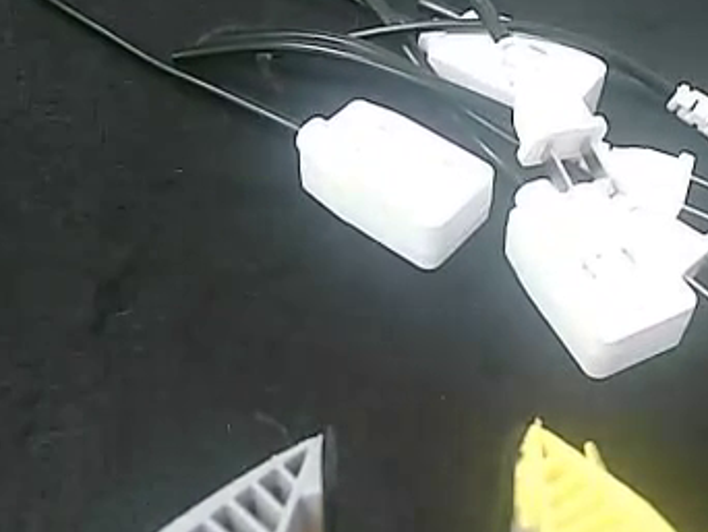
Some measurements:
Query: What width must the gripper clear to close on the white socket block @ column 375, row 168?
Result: 3.3 cm
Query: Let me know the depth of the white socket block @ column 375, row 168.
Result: 25.4 cm
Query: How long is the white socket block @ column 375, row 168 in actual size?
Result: 5.6 cm
